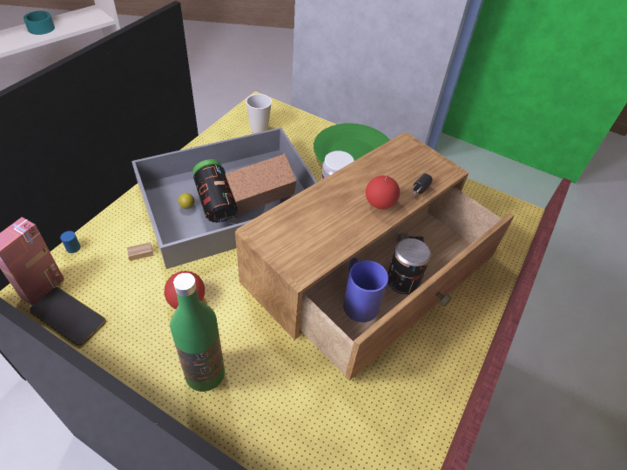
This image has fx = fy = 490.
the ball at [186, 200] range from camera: 119.4 cm
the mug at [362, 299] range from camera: 96.7 cm
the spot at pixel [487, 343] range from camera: 103.2 cm
